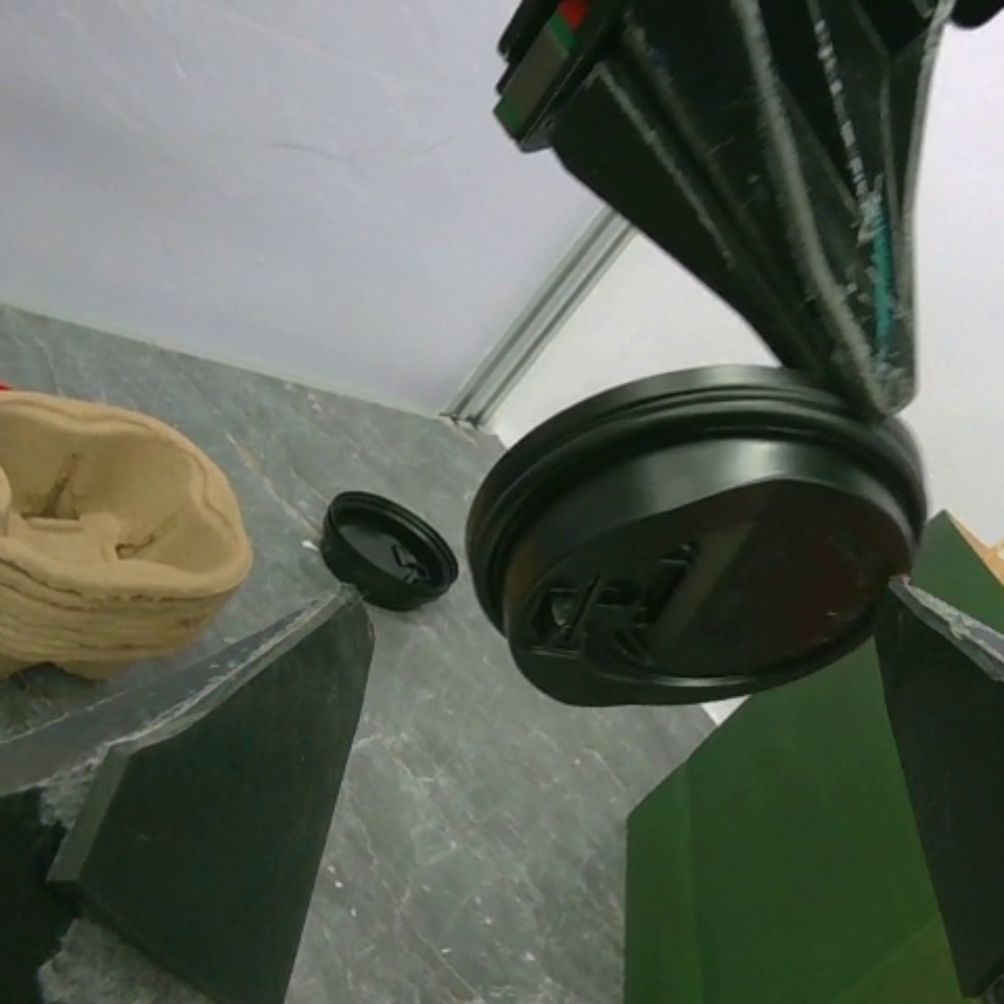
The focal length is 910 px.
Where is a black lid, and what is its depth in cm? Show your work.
Location: (383, 549)
Edges: (330, 506), (438, 596)
Apparent size = sqrt((438 - 330)^2 + (596 - 506)^2) = 141 px
Actual size ≈ 8.8 cm
Depth = focal length * actual size / apparent size = 910 * 8.8 / 141 = 56.8 cm
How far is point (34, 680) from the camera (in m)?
0.356
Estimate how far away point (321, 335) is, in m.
0.779
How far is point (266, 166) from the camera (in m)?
0.643
